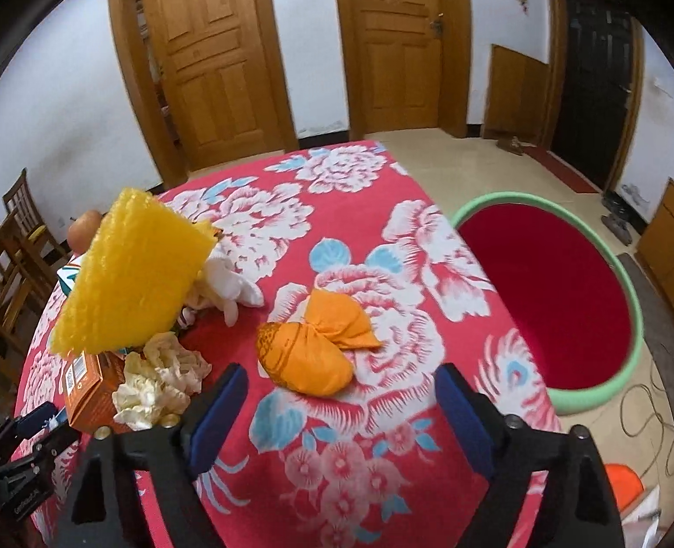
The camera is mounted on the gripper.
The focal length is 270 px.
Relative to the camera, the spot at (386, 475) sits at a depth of 101 mm.
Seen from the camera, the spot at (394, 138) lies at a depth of 1800 mm.
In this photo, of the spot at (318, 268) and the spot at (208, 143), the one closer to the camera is the spot at (318, 268).
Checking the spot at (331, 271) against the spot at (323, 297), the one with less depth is the spot at (323, 297).
